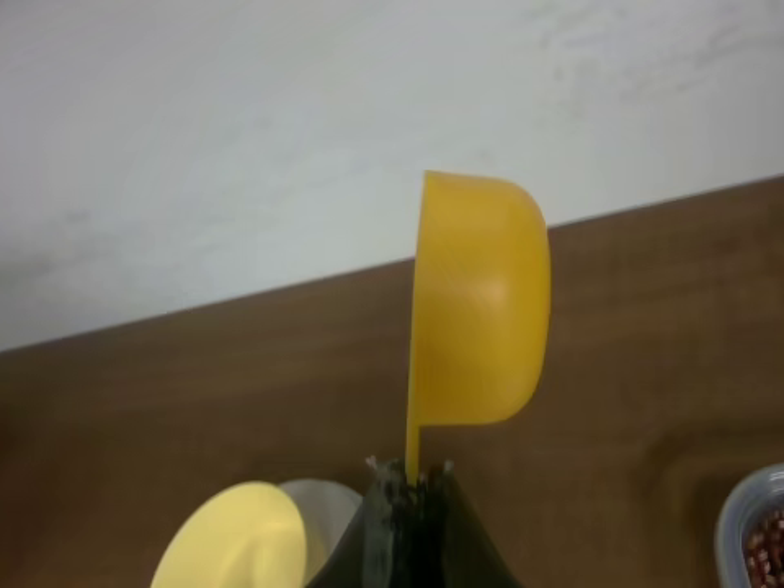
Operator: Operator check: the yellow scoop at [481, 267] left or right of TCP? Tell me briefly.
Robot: Easy: right.
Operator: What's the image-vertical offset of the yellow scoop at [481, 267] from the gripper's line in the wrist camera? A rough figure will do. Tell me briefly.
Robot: Should be 36 mm up.
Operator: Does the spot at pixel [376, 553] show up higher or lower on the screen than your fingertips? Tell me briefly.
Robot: In the camera image, the spot at pixel [376, 553] appears lower than the fingertips.
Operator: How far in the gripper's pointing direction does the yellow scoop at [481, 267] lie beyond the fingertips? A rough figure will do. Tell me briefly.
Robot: 17 mm along the approach axis.
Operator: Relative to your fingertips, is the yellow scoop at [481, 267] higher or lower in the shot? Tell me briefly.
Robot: The yellow scoop at [481, 267] is higher in the shot.
